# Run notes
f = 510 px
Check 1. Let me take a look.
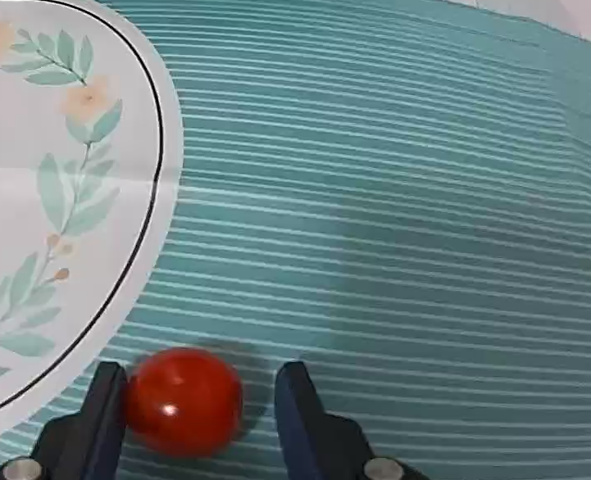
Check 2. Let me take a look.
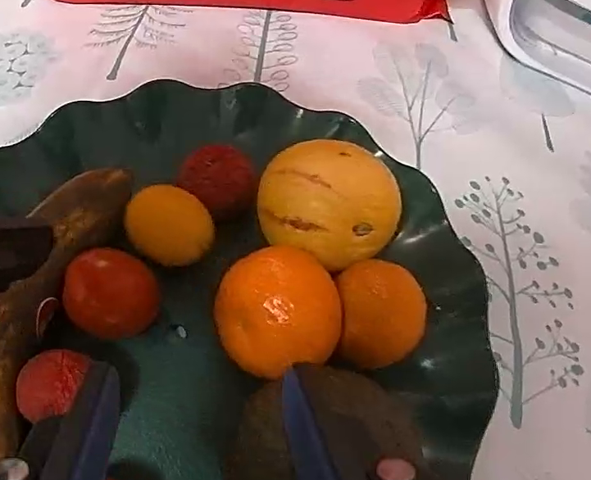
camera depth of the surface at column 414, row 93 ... 28 cm
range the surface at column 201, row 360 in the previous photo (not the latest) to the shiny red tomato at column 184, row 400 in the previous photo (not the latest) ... 1 cm
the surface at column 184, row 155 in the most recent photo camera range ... 22 cm
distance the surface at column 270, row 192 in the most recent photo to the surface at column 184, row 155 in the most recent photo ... 6 cm
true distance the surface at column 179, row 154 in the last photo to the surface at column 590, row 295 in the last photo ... 22 cm
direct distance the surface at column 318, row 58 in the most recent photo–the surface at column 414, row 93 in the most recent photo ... 6 cm
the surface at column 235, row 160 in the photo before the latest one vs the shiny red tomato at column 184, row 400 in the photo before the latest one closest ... the shiny red tomato at column 184, row 400 in the photo before the latest one
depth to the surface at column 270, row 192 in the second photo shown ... 18 cm
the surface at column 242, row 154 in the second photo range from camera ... 21 cm
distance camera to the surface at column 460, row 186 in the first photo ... 16 cm
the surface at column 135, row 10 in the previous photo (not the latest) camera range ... 18 cm
